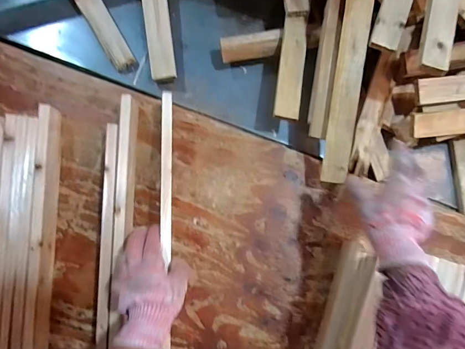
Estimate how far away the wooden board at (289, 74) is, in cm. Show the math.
Endpoints: (297, 15), (285, 119)
Physical span ≈ 17.2 cm
Span in pixels = sqrt((297 - 285)^2 + (119 - 15)^2) = 105 px
Focal length ≈ 320 px
Distance = focal length * physical span / span in pixels = 320 * 17.2 / 105 = 52.4 cm
